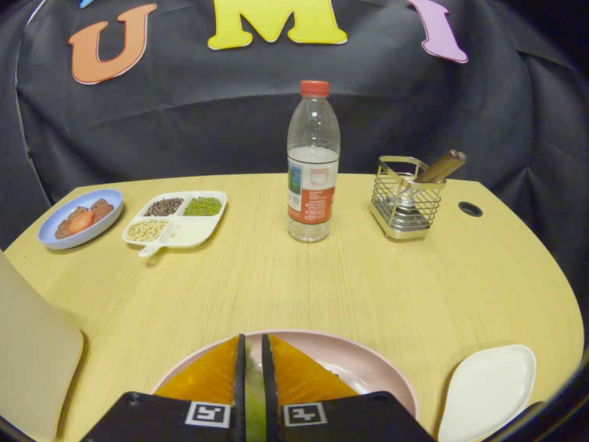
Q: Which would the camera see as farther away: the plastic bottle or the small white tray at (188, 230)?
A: The small white tray.
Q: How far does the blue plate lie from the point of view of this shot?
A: Around 488 mm.
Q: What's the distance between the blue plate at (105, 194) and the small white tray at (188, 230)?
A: Around 288 mm.
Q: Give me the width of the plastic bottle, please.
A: Around 58 mm.
